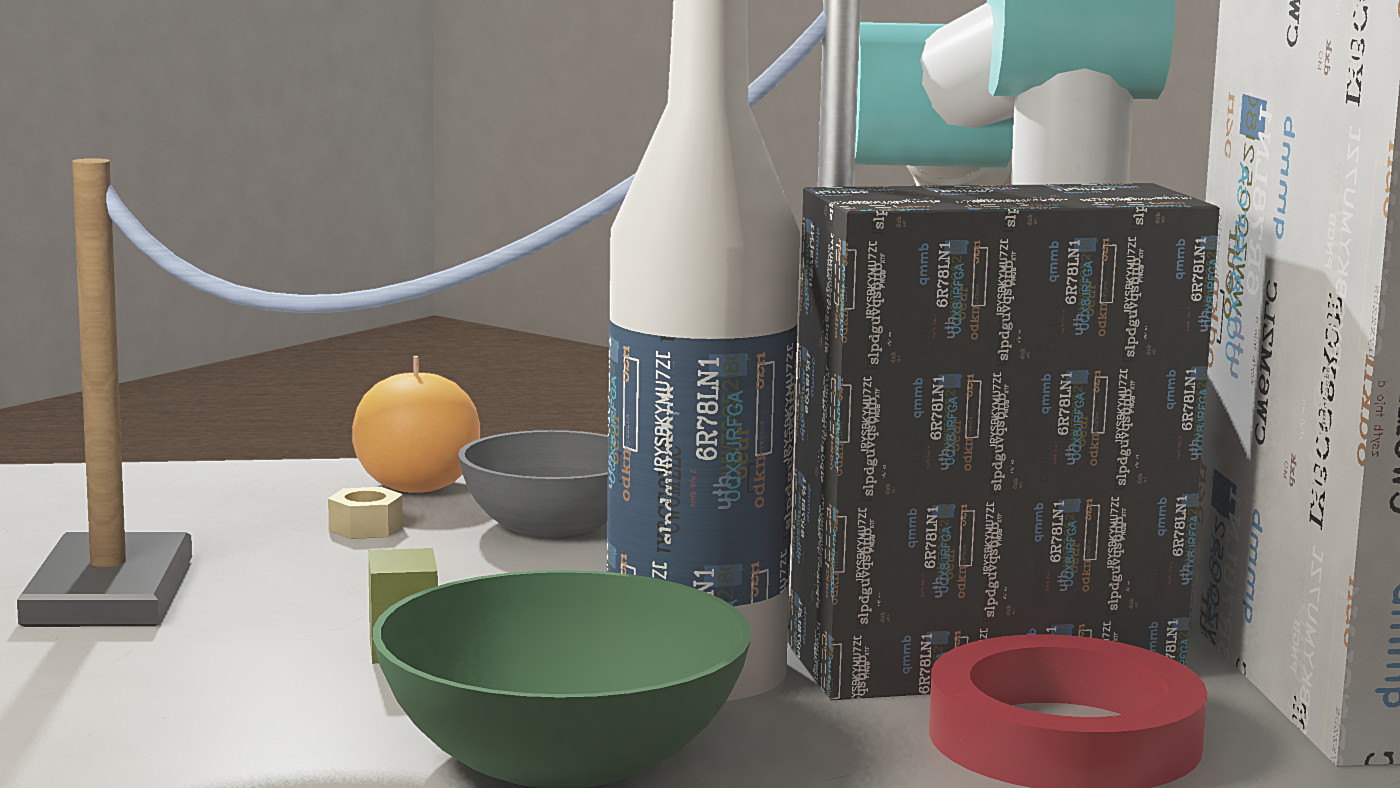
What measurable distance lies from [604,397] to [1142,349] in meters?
3.874

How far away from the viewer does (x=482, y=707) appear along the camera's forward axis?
783mm

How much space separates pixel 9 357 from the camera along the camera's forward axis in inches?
179.68

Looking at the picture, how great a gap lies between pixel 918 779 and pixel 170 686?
30.7cm

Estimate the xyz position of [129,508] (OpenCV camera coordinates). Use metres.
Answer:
(-0.293, 0.059, 1.161)

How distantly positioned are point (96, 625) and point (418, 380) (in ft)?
0.836

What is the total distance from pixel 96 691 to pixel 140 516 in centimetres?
24.7

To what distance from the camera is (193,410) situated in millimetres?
4585

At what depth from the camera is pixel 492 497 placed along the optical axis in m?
1.106

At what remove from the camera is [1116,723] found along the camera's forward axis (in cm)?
83.6

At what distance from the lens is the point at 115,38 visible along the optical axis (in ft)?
15.264

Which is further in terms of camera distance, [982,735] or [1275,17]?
[1275,17]

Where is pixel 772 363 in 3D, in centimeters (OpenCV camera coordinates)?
(2.9, -1.2, 89.3)

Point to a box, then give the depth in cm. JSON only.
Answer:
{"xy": [995, 422], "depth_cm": 90.5}

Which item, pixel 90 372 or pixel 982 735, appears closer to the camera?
pixel 982 735

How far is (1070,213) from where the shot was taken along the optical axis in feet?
2.922

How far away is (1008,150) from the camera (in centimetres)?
127.8
